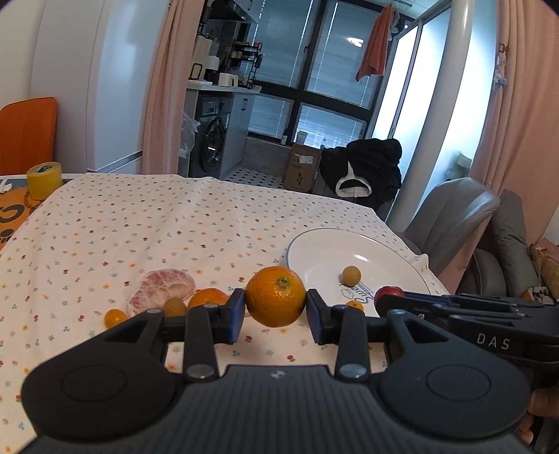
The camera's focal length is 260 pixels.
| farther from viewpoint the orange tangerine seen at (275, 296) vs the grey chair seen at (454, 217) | The grey chair |
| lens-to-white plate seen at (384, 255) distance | 38.5 cm |
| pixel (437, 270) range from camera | 100.2 cm |
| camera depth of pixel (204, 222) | 40.2 cm |
